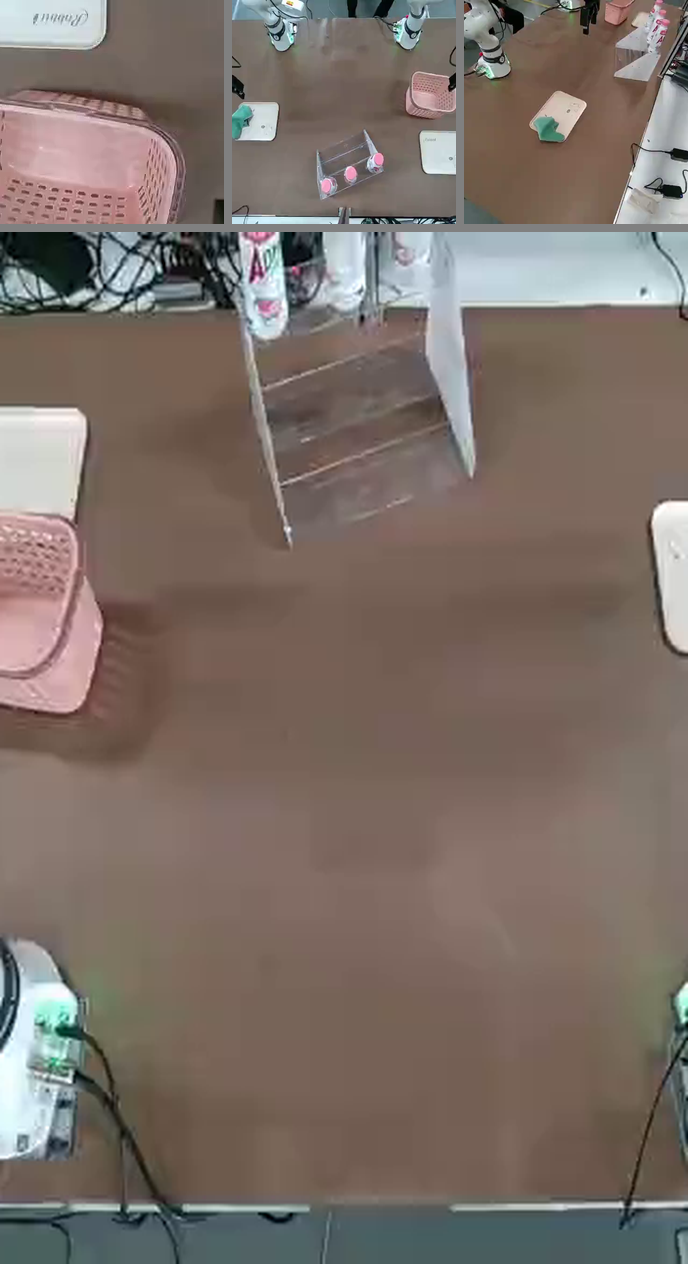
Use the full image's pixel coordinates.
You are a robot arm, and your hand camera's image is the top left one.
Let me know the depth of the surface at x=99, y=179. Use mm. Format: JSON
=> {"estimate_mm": 652}
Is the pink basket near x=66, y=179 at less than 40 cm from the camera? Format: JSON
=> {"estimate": false}
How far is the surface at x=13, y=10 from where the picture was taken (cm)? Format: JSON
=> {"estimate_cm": 59.1}
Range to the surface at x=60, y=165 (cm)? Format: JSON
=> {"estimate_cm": 65.1}
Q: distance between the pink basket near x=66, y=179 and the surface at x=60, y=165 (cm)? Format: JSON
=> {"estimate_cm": 2.6}
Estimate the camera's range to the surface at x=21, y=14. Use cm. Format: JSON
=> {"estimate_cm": 59.2}
